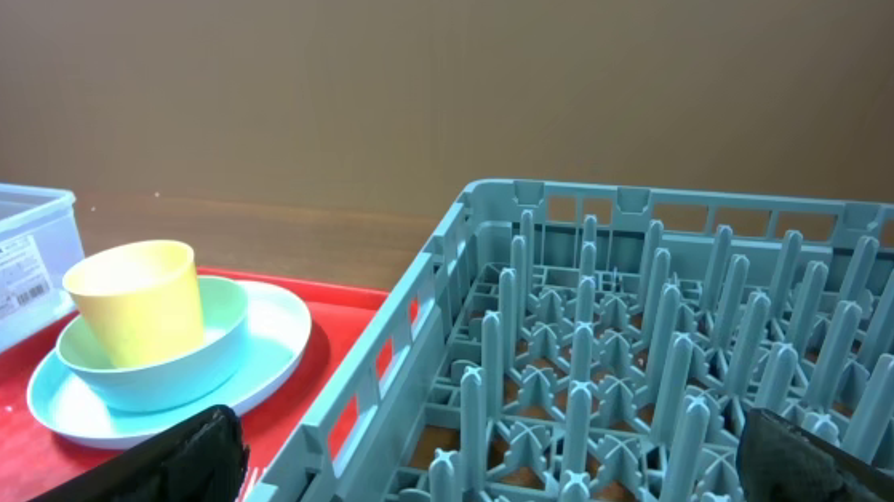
(1) If the gripper moves 3 inches in the direction it points, is it still short of the red tray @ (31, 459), or not?
Solution: yes
(2) Compute the depth of the small light blue bowl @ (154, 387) in camera coordinates. (in inches)
Solution: around 13 inches
(3) In the gripper's frame of reference, is the red tray up or down from the jaws' axis, and how much (inches)?
Solution: down 7 inches
(4) Identify whether the small light blue bowl is left or right of the gripper in the image.
Solution: left
(5) What's the distance from the claw tips to the yellow cup (inches)?
Solution: around 14 inches
(6) Which way should I jog the tool to line it up with the red tray, left or right?
Solution: left
